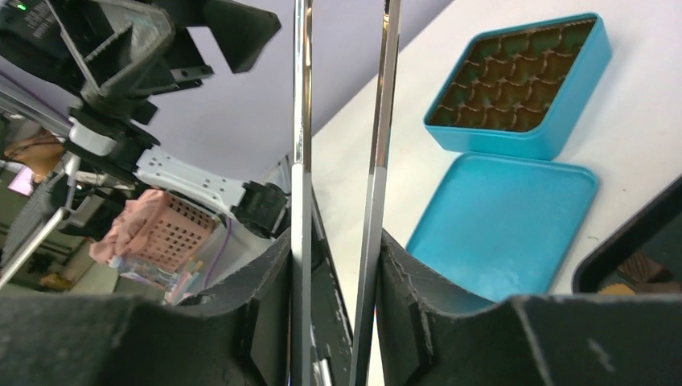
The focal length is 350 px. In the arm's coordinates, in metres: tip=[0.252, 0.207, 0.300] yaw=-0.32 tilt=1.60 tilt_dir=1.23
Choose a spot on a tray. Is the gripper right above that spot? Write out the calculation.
Tray: pixel (500, 221)
Spot straight below the gripper: (541, 373)
Gap right in the picture: about 0.013 m (as if seen from straight overhead; perspective puts the point's pixel left of the landing spot)
Gap up in the picture: about 0.167 m
Picture right, in the arm's axes = (cos(yaw), sin(yaw)) = (cos(-0.32), sin(-0.32)) = (0.949, -0.315)
Picture up, in the arm's axes = (-sin(yaw), cos(yaw)) = (0.315, 0.949)
Move = gap right * picture right + gap up * picture up = 0.013 * (0.949, -0.315) + 0.167 * (0.315, 0.949) = (0.065, 0.154) m
New position = tip + move = (0.252, 0.207) + (0.065, 0.154) = (0.317, 0.361) m
Distance to move = sqrt(0.065^2 + 0.154^2) = 0.167 m
Lined up (within 0.02 m)? 0.167 >= 0.02, so no
